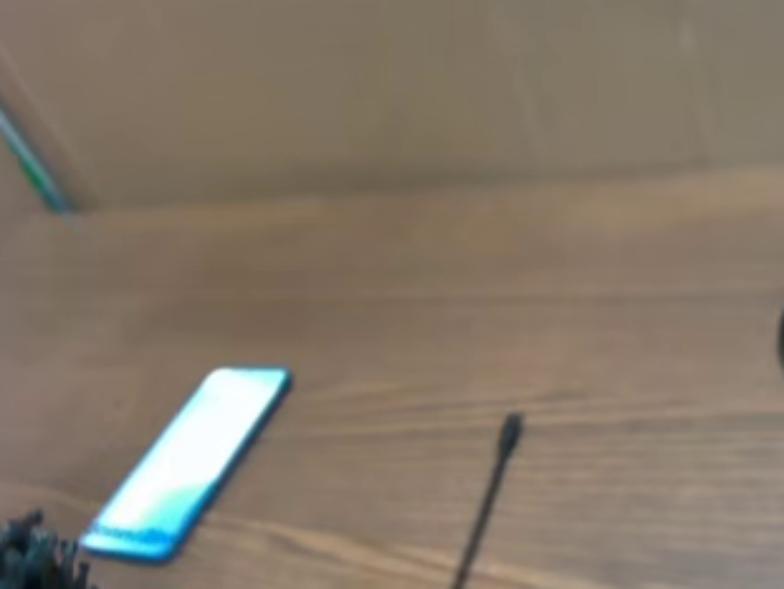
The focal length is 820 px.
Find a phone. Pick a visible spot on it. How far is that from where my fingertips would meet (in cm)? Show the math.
Where the fingertips would meet: pixel (494, 583), depth: about 9.5 cm
Phone: pixel (140, 527), depth: about 50.5 cm
Ahead = object depth - fingertip depth = 50.5 - 9.5 = 41.0 cm
Right of the fingertips: about -22.0 cm
Down from the fingertips: about 11.7 cm
Straight-line distance = sqrt(ahead^2 + right^2 + down^2) = sqrt(41.0^2 + (-22.0)^2 + 11.7^2) = 48.0 cm
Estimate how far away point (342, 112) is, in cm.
78.3
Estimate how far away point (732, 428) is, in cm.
44.0
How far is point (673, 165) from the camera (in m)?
0.68
